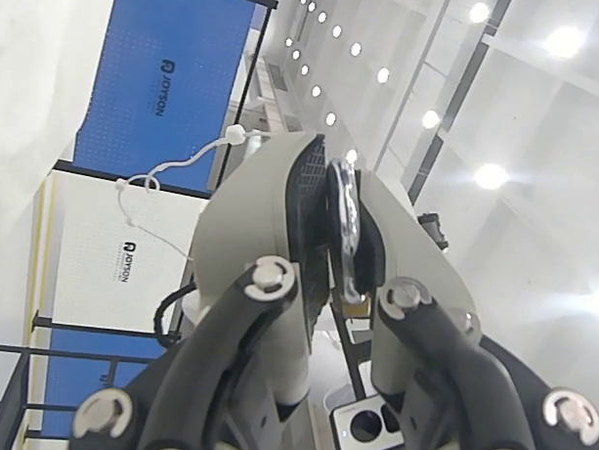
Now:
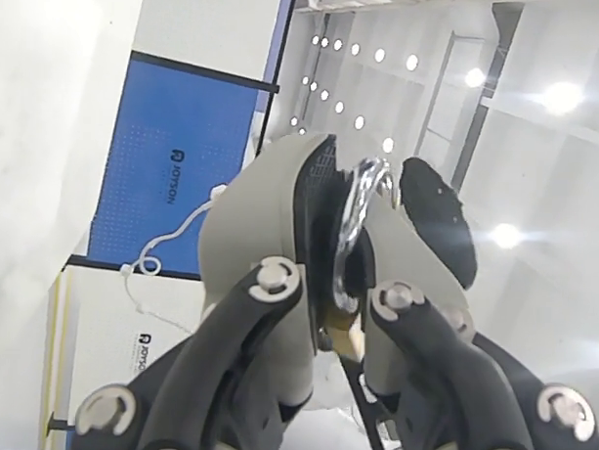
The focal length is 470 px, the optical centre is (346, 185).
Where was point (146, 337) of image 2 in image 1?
[130, 245]
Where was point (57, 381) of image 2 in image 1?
[41, 282]
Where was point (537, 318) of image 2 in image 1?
[511, 258]
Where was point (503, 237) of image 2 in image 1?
[487, 178]
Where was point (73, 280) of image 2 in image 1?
[59, 185]
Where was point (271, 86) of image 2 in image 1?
[269, 1]
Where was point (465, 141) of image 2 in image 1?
[461, 78]
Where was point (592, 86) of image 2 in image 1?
[596, 33]
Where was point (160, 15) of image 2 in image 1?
out of view
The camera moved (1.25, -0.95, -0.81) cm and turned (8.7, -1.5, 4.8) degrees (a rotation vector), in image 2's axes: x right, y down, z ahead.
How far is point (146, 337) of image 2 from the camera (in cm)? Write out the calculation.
Match in image 1: (130, 245)
Lens distortion: small
With the camera's turn undone = (130, 245) rotated by (-8.7, 1.5, -4.8) degrees = (147, 336)
Shift in x = 147 - 146 = 1 px, too small to triangulate
Estimated depth: about 399.1 cm
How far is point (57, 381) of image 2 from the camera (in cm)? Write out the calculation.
Match in image 1: (41, 282)
Lens distortion: too large to triangulate
Estimated depth: about 416.9 cm
